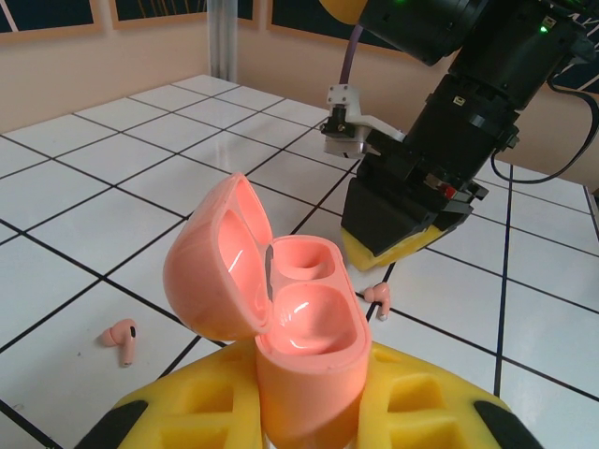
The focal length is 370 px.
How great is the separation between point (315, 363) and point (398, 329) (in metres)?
0.246

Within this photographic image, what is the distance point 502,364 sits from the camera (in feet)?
0.896

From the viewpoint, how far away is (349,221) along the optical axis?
271mm

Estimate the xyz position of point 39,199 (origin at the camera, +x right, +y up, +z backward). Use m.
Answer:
(-0.259, 0.027, -0.368)

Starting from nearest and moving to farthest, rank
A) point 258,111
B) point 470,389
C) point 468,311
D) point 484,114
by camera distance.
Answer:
point 470,389 → point 484,114 → point 468,311 → point 258,111

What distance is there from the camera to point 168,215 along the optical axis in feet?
1.219

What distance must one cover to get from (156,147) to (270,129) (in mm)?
172

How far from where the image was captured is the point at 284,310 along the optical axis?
7.7cm

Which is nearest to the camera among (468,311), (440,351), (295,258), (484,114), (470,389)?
(470,389)

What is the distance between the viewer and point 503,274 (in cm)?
35.6

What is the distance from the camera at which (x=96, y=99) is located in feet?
1.854

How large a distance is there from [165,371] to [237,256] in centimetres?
20.1

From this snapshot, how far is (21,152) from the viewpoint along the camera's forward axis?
43.3 cm

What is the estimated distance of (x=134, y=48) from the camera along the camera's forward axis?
1.946ft

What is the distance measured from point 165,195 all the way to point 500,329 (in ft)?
1.133

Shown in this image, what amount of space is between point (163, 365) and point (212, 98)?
517 millimetres

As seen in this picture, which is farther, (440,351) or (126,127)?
(126,127)

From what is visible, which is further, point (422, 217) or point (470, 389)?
point (422, 217)

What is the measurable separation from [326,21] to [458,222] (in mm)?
526

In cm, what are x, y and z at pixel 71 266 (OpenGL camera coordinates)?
(-18.7, -3.3, -30.3)

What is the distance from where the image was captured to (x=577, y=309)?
0.330 m

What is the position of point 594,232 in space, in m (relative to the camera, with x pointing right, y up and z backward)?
(0.354, -0.007, -0.437)

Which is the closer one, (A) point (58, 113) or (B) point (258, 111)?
(A) point (58, 113)
